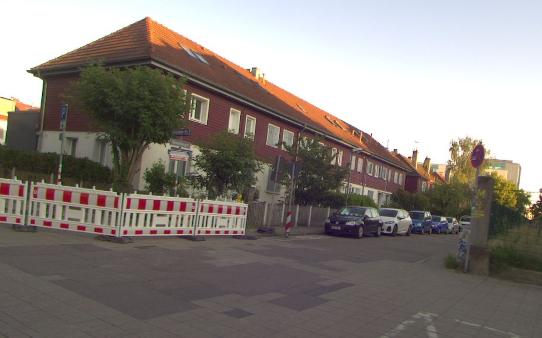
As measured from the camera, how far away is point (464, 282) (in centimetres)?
820

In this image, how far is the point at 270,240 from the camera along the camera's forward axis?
13.5 m

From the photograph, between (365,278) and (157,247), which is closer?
(365,278)

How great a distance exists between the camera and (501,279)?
896cm

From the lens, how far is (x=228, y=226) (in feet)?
45.3

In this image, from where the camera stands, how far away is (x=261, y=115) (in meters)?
23.1

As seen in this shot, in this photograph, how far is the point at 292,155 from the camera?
22.0 meters

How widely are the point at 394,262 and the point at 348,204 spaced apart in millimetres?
12595

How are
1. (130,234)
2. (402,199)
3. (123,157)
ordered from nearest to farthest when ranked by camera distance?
(130,234) < (123,157) < (402,199)

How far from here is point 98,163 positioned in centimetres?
1634

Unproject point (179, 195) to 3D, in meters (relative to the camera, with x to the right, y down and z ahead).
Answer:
(-3.22, 0.95, 14.72)

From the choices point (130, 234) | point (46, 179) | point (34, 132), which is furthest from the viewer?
point (34, 132)

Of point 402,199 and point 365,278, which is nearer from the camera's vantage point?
point 365,278

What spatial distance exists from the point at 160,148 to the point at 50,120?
763cm

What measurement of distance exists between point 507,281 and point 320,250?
17.1 ft

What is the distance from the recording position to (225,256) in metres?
9.04

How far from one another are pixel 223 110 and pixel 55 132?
27.5ft

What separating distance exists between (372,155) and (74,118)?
23.3 meters

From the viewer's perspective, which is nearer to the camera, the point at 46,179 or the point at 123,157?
the point at 123,157

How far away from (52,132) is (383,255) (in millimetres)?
17655

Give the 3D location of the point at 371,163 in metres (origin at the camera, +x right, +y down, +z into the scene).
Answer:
(9.23, -0.53, 36.01)

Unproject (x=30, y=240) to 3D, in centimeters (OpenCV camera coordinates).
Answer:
(-481, 142, 854)

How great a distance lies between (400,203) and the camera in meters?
37.8
